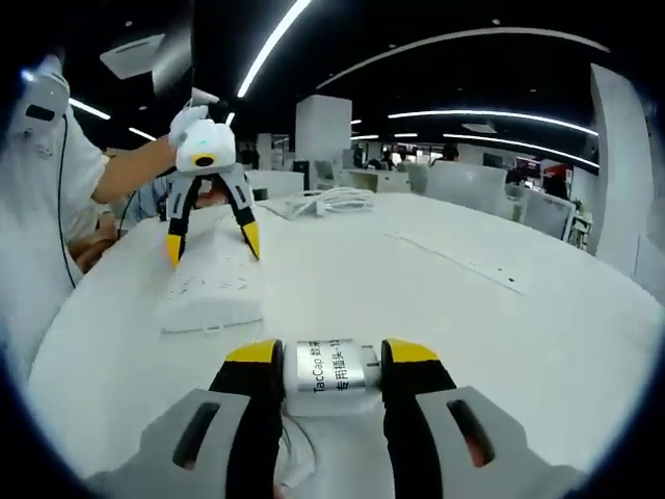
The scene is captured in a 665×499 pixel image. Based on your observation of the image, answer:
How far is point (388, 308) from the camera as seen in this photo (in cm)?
19.1

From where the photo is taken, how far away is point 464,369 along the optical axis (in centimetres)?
11.7

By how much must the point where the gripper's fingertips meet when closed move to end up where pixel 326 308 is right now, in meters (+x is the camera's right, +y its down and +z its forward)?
(-0.016, -0.002, 0.064)

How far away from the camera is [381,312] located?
0.185 metres

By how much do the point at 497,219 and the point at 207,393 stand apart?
85.9 cm

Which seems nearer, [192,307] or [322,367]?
[322,367]

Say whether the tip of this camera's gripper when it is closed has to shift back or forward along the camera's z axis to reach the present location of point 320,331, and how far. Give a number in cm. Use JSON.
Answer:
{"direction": "forward", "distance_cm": 3.5}

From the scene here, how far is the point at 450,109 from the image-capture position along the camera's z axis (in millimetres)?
3420

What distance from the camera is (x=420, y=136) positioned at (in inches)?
173.54

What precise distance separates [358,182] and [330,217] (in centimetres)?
303.6

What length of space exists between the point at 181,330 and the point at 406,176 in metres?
2.895

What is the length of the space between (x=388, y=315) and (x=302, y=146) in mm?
4879

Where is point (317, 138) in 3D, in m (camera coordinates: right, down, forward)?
(-0.302, -2.293, 4.202)

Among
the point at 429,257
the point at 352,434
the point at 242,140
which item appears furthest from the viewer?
the point at 242,140

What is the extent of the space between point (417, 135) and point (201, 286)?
17.995ft

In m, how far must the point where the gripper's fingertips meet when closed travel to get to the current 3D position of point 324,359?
0.039

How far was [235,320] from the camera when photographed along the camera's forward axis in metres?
0.162

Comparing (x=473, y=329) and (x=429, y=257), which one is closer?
(x=473, y=329)

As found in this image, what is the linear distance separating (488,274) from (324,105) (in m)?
4.915

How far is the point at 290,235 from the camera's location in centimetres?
37.5

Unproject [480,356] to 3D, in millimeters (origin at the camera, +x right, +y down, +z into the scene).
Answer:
(114, 83, 125)

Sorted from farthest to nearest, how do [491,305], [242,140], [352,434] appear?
[242,140], [491,305], [352,434]

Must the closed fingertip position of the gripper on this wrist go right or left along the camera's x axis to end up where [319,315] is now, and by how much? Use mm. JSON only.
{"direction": "left", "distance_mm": 22}

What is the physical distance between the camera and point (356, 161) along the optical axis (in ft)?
13.362

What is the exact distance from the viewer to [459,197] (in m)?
0.981

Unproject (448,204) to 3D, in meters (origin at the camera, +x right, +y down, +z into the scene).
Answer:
(0.479, -0.181, 0.802)
